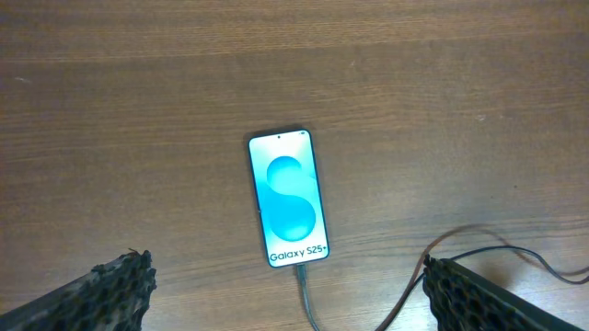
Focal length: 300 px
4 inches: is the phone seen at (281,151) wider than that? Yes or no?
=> no
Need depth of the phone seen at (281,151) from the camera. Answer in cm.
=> Approximately 35.3 centimeters.
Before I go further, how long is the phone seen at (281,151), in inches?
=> I'd guess 6.2 inches.
